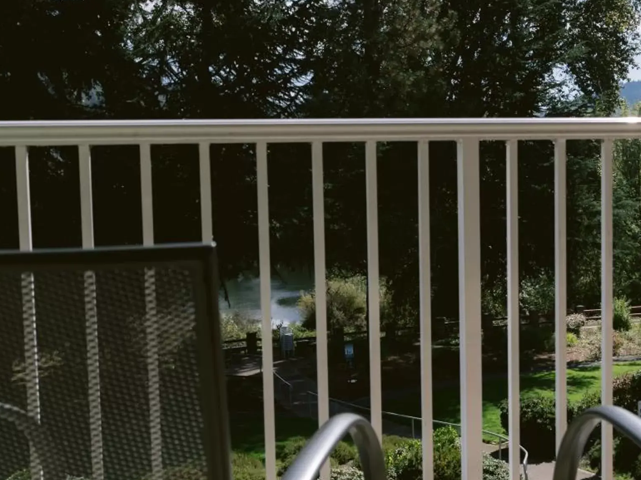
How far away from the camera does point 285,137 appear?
1990mm

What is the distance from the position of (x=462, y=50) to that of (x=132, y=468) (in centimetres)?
1840

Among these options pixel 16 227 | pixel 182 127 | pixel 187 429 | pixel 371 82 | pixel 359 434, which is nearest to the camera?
pixel 187 429

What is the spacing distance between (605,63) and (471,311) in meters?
19.1

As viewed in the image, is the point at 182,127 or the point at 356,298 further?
the point at 356,298

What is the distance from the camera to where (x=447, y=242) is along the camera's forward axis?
17.1 metres

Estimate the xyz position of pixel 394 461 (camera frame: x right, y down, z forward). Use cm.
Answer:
(89, 264, 1064)

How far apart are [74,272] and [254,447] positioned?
51.2 feet

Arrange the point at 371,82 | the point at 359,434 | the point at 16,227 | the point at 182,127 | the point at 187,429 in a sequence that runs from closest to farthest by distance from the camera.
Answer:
the point at 187,429 → the point at 359,434 → the point at 182,127 → the point at 16,227 → the point at 371,82

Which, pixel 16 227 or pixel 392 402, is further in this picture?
pixel 392 402

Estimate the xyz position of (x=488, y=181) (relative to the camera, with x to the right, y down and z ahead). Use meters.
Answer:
(3.39, -1.18, 17.94)

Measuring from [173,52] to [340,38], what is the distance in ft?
10.2

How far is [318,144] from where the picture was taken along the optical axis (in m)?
2.08

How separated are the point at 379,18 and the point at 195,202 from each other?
19.1 ft

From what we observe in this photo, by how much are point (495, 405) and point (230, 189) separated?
23.5 feet

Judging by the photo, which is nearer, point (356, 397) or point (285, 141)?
point (285, 141)

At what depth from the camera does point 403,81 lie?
1691cm

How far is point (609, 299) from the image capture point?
2.18m

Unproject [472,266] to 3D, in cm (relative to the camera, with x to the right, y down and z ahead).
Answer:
(35, 6, 208)

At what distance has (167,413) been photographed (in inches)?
37.2

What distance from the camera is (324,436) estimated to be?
3.66 ft

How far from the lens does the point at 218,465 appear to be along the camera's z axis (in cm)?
93

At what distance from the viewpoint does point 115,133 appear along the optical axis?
6.23 ft
